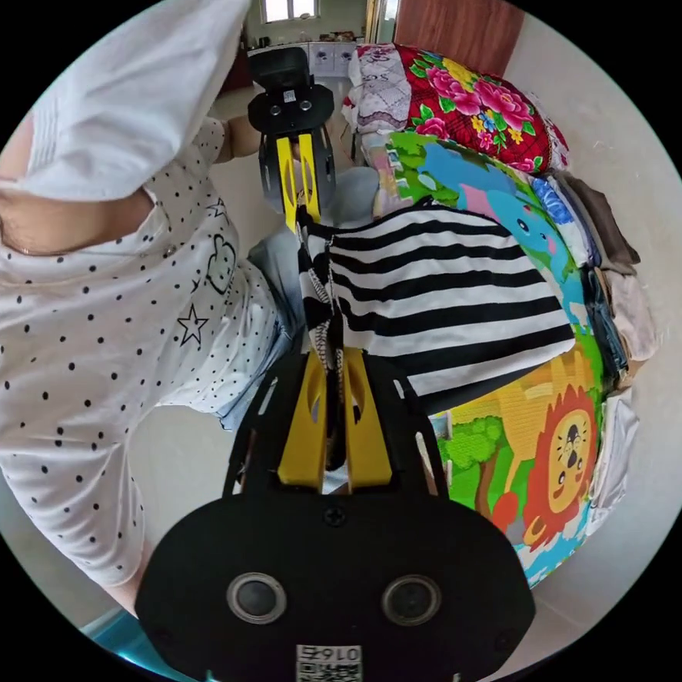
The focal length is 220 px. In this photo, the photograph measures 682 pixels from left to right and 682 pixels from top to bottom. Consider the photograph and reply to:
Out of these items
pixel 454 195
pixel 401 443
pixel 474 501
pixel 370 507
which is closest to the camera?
pixel 370 507

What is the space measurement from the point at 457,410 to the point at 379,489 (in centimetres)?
35.6

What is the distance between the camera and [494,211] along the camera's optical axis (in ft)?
1.63

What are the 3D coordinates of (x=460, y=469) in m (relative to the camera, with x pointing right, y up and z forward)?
(0.220, -0.229, 0.318)

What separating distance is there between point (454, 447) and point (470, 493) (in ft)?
0.35

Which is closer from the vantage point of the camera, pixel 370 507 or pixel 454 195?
pixel 370 507

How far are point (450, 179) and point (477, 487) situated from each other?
79.7 cm

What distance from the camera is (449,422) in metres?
0.34

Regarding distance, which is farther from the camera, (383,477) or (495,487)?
(495,487)

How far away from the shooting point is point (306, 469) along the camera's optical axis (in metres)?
0.06

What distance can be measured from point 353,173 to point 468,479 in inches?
29.85

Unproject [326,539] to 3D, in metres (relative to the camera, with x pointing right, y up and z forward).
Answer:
(-0.003, -0.046, 0.038)

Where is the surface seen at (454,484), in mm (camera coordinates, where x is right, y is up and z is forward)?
(208, -257, 311)

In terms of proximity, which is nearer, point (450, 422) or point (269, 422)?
point (269, 422)

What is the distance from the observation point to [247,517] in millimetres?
41

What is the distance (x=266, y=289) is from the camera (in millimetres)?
498

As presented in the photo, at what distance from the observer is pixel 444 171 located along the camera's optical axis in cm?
52.2

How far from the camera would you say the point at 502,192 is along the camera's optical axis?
536 mm

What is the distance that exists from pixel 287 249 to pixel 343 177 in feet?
0.82

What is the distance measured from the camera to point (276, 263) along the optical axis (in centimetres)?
54.8

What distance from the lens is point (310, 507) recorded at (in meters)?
0.04

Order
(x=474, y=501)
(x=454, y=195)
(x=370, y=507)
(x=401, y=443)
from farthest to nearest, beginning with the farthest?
1. (x=454, y=195)
2. (x=474, y=501)
3. (x=401, y=443)
4. (x=370, y=507)

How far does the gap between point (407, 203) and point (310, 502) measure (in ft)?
2.01
